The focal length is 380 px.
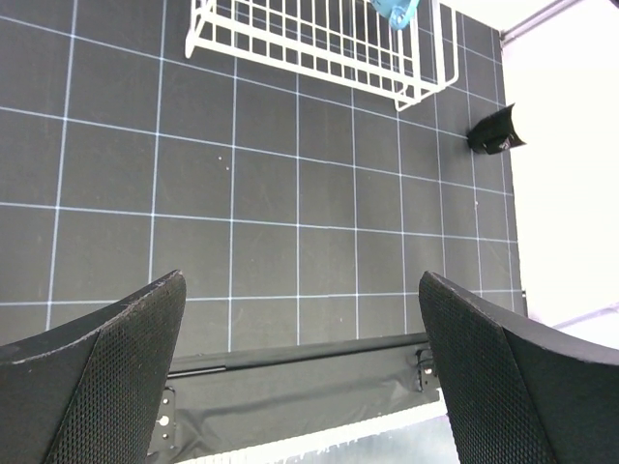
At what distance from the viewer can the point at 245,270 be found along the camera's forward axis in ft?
1.760

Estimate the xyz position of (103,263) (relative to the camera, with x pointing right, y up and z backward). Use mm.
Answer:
(-248, -35, -452)

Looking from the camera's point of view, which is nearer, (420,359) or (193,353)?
(193,353)

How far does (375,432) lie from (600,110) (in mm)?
784

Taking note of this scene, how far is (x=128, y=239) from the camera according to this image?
0.468 m

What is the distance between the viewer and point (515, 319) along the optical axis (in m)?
0.097

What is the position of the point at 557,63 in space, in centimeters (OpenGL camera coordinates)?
(56.7, 39.2, -86.1)

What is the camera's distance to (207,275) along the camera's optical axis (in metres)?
0.510

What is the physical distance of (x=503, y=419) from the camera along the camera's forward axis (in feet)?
0.287

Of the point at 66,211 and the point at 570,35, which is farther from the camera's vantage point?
the point at 570,35

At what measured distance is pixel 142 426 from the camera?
0.360 feet

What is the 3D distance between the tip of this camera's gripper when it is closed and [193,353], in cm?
39.5

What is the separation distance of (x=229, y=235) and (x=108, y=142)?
191 millimetres

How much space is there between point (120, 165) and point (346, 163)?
34.8cm

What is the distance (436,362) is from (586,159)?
0.889 metres

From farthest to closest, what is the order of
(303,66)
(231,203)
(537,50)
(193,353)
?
(537,50) > (303,66) > (231,203) > (193,353)

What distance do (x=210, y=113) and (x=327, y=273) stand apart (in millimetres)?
295

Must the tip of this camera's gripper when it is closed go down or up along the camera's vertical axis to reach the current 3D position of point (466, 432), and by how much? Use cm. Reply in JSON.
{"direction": "down", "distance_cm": 3.9}

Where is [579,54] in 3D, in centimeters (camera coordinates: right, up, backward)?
(58.9, 39.3, -82.1)

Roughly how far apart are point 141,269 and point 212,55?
32.2 cm

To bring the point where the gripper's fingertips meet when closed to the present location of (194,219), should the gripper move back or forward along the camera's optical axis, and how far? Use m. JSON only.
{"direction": "forward", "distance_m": 0.361}

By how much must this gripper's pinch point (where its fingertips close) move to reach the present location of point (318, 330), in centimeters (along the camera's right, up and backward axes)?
(1.6, -12.9, -43.3)

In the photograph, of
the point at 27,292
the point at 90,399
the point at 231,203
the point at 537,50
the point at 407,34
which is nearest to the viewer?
the point at 90,399

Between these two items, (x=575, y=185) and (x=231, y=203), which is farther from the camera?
(x=575, y=185)

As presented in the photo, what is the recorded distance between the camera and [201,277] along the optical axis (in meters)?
0.506

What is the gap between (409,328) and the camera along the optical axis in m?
0.671

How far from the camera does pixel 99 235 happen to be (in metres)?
0.453
